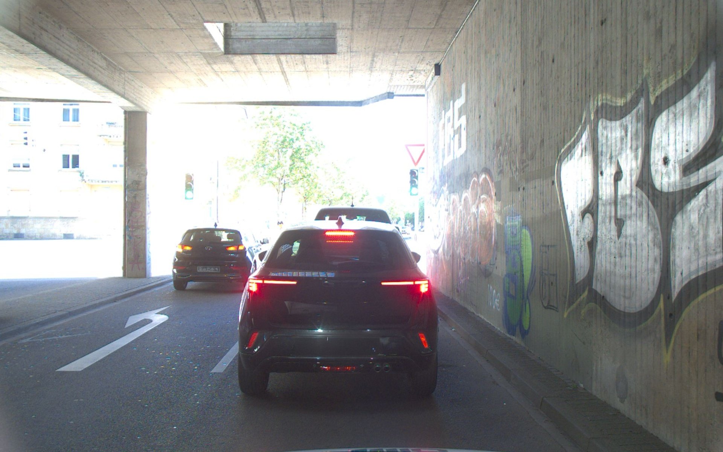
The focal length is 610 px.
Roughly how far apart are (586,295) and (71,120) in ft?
161

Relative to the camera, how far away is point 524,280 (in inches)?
291

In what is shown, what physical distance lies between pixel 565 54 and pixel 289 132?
168 feet

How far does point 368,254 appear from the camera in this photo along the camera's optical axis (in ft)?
16.7

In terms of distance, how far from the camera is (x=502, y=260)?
27.6 ft

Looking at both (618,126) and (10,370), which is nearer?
(618,126)

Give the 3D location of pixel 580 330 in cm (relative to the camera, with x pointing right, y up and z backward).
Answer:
(200, -96, -570)

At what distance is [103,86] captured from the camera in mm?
12522

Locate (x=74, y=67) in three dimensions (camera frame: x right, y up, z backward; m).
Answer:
(-5.35, 2.70, -11.13)

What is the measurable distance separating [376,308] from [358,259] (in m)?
0.42

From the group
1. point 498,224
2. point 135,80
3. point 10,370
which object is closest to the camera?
point 10,370

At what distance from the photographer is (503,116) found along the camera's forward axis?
27.5 ft

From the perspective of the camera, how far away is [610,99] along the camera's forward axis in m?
5.10

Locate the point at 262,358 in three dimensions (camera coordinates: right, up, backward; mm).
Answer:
(-856, -1051, -4946)

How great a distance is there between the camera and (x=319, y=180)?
61222 millimetres

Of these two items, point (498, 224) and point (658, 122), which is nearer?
point (658, 122)

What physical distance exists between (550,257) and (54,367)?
17.6 feet

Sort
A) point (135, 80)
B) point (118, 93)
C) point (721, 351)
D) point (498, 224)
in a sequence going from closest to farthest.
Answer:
point (721, 351) < point (498, 224) < point (118, 93) < point (135, 80)

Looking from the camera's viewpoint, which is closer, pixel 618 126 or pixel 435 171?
pixel 618 126

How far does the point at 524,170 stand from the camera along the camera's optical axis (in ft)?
24.3

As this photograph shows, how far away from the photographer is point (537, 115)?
6942 millimetres

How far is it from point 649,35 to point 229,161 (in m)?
54.0

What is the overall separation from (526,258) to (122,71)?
33.7ft
